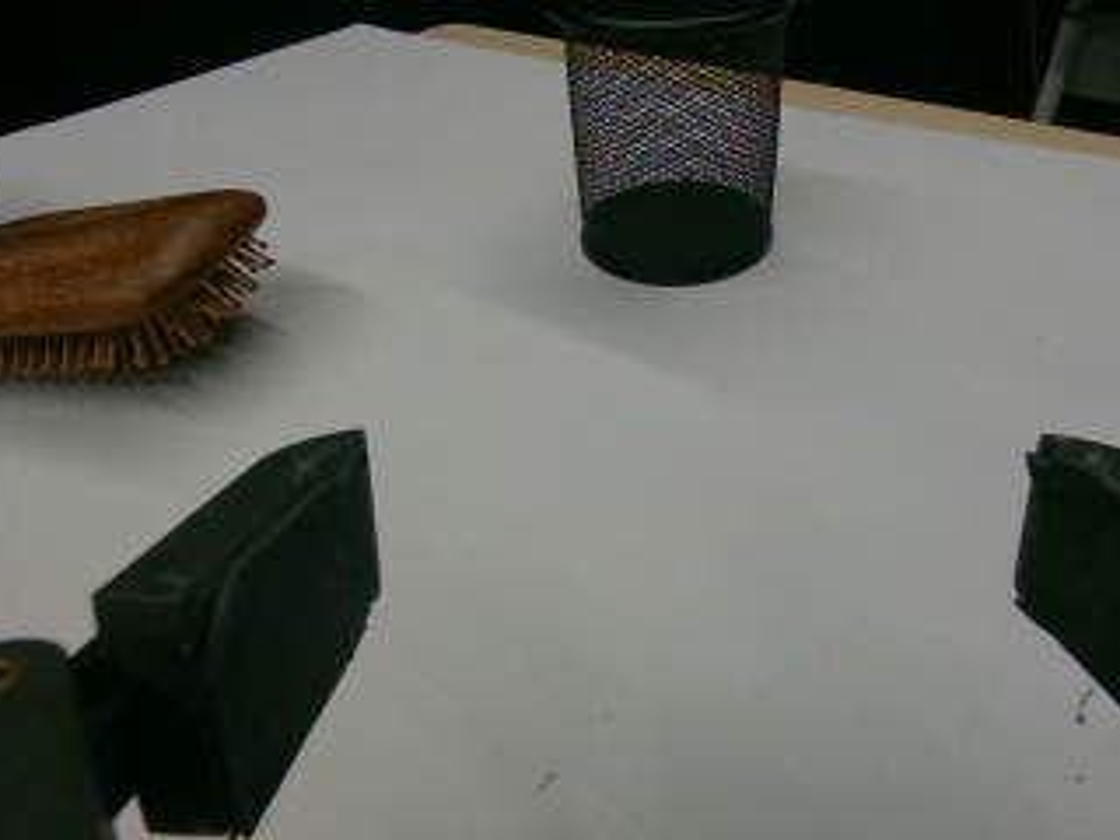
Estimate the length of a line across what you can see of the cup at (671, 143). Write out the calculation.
Physical span ≈ 7.5 cm
Endpoints: (575, 143), (775, 143)
Span in the image = 775 - 575 = 200 px
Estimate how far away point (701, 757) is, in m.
0.17
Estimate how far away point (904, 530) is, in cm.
20.9
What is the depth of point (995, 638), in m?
0.18
